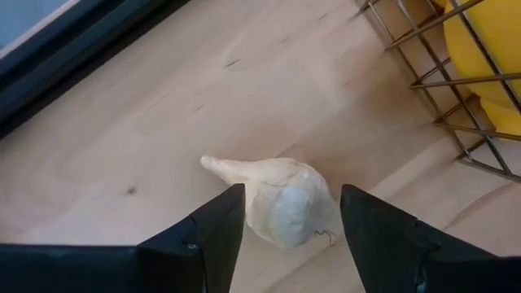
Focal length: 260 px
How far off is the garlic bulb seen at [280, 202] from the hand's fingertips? about 0.4 cm
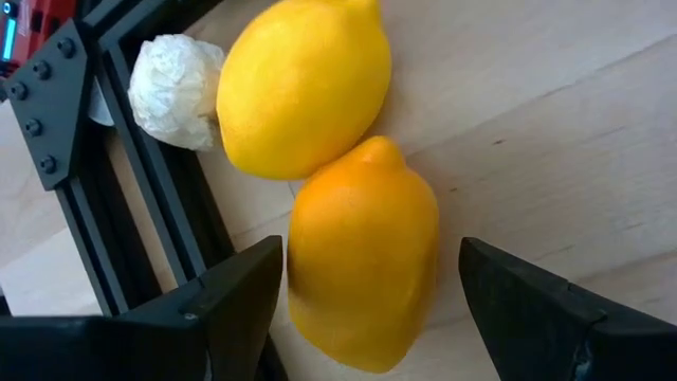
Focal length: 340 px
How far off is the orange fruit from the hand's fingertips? about 1.6 cm
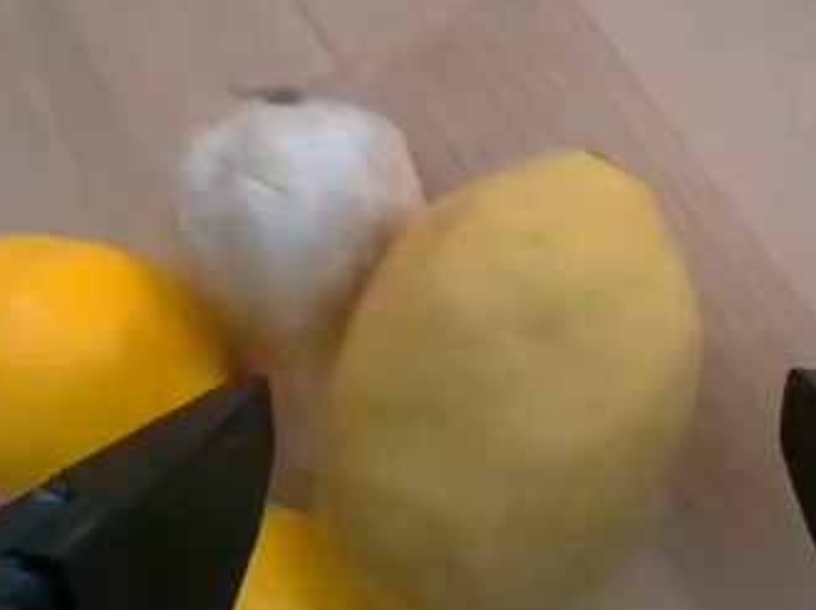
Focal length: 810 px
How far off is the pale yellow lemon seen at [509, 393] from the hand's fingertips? about 0.5 cm
